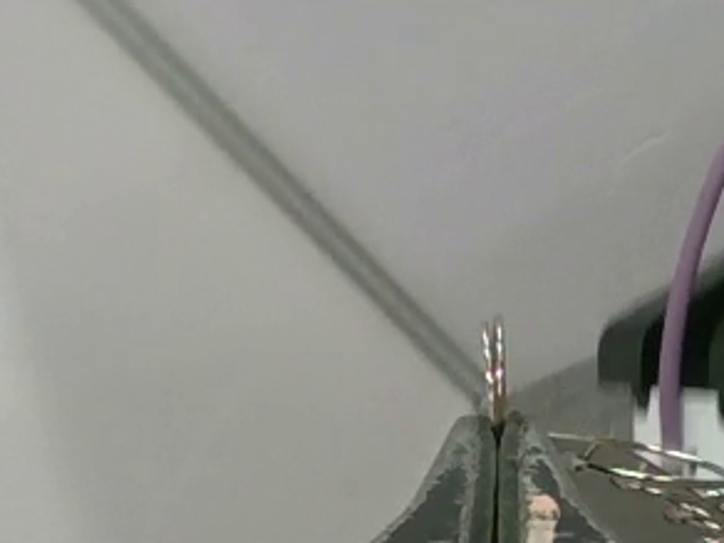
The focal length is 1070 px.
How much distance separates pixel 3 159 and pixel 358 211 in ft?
1.161

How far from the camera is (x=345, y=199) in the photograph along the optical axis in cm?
115.1

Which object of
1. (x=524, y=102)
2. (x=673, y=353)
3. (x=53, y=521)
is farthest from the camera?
(x=524, y=102)

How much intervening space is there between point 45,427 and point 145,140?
1.026 feet

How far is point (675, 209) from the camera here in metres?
0.984

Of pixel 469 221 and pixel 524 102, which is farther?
pixel 469 221

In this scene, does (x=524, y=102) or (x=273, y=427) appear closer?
(x=524, y=102)

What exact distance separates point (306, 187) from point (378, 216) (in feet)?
0.272

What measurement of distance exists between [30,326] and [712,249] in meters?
0.615

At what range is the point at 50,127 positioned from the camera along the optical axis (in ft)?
3.342

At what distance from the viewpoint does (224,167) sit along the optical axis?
3.717 ft

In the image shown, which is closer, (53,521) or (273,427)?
(53,521)

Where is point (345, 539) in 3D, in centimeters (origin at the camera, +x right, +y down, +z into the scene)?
(-1.3, 26.3, 105.6)

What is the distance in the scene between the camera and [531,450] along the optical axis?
13.0 centimetres

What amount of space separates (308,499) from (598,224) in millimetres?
389

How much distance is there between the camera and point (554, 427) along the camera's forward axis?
1045 millimetres

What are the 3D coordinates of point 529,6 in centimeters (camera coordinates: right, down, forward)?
(14.7, -22.9, 92.1)

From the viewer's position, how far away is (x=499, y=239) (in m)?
1.099

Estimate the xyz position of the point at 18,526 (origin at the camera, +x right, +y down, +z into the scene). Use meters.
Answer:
(-0.261, 0.198, 0.863)

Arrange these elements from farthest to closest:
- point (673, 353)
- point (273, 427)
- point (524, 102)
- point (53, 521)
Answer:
point (273, 427) > point (524, 102) > point (53, 521) > point (673, 353)

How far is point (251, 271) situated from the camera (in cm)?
110.5

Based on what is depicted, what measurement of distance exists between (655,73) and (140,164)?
1.617 ft

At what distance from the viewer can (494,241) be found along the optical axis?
1105 mm
